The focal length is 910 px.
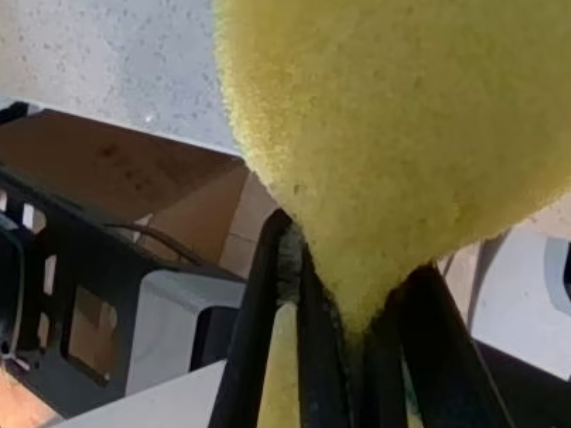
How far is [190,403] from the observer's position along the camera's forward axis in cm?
41.6

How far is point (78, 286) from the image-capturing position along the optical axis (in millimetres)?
623

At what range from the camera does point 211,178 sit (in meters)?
1.79

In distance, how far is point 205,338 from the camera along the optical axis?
541 mm

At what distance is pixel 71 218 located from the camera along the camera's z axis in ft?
2.06

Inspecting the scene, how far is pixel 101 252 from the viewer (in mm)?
607

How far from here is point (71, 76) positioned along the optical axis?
513 mm

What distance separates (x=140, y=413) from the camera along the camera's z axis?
0.40 metres
